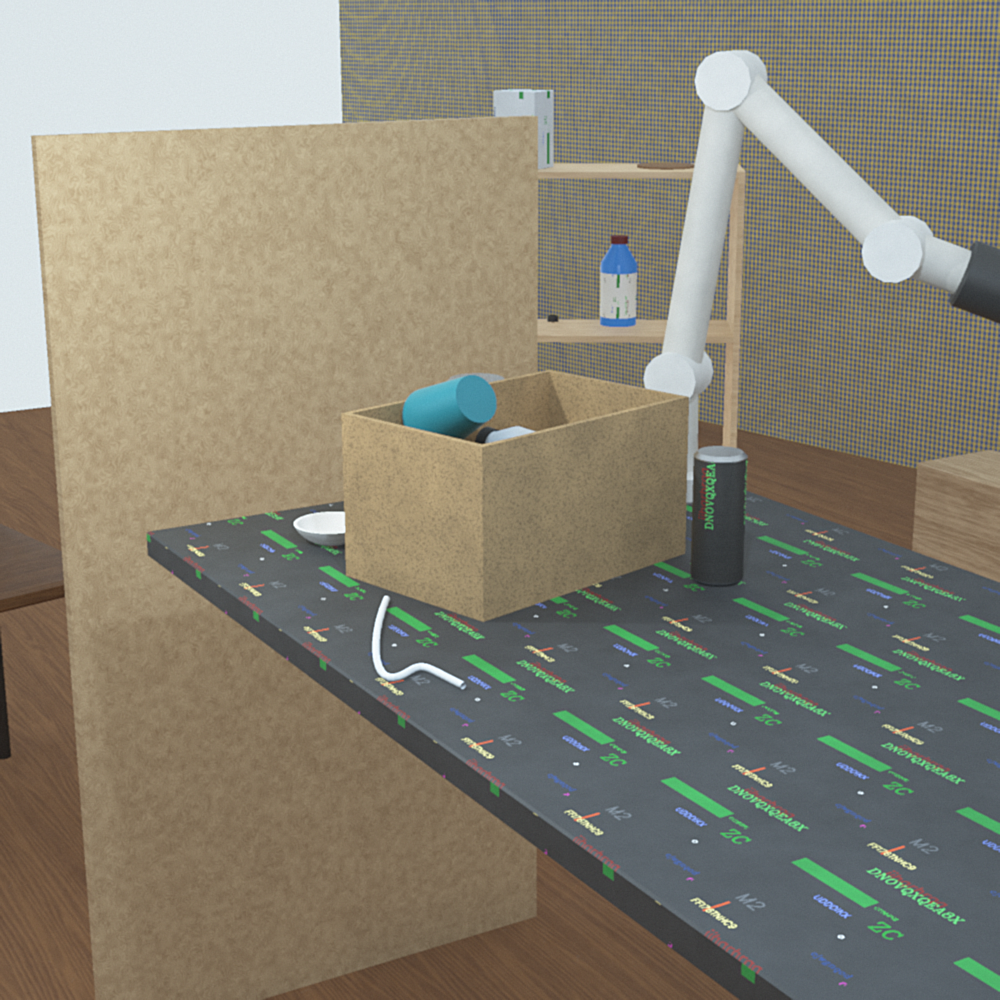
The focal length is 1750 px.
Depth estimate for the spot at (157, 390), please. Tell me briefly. Depth: 2.2 metres.
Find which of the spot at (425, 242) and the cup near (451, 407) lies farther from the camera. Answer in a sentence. The spot at (425, 242) is more distant.
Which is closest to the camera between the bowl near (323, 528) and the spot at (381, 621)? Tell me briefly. The spot at (381, 621), I think.
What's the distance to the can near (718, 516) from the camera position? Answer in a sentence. I'd say 1.7 metres.
